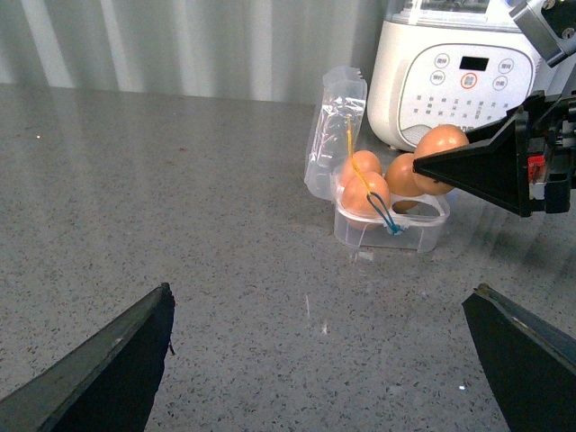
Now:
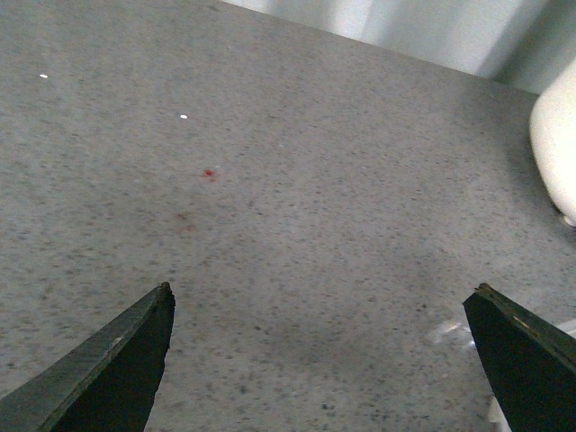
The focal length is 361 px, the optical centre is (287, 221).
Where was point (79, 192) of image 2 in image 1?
[114, 159]
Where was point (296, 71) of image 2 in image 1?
[232, 114]
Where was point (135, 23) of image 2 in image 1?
[134, 106]
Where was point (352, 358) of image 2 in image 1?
[257, 192]
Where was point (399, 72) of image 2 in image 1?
[297, 109]
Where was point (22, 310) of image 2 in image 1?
[94, 190]
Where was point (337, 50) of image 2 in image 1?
[259, 104]
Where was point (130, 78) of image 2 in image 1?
[134, 124]
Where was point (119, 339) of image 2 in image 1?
on the gripper
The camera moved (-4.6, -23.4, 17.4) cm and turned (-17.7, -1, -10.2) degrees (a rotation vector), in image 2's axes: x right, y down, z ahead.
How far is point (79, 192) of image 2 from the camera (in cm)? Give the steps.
Match in image 1: (114, 159)
Lens distortion: small
Corrected for the turn = (114, 159) rotated by (17.7, 1, 10.2) degrees = (127, 1)
Shift in y = 1 − 192 = -191 px
Pixels from centre = 1 − 221 = -220 px
Depth = (focal length × move down − pixels from centre × move ahead) / shift = (361 × (-23.4) − (-220) × 17.4) / (-191) = (-8447.4 − (-3828)) / (-191) = -4619.4 / (-191) = 24.2 cm
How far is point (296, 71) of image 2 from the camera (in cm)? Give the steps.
Match in image 1: (232, 114)
Lens distortion: small
Corrected for the turn = (232, 114) rotated by (17.7, 1, 10.2) degrees = (264, -33)
Shift in y = -33 − 71 = -104 px
Pixels from centre = -33 − 221 = -254 px
Depth = (focal length × move down − pixels from centre × move ahead) / shift = (361 × (-23.4) − (-254) × 17.4) / (-104) = (-8447.4 − (-4419.6)) / (-104) = -4027.8 / (-104) = 38.7 cm
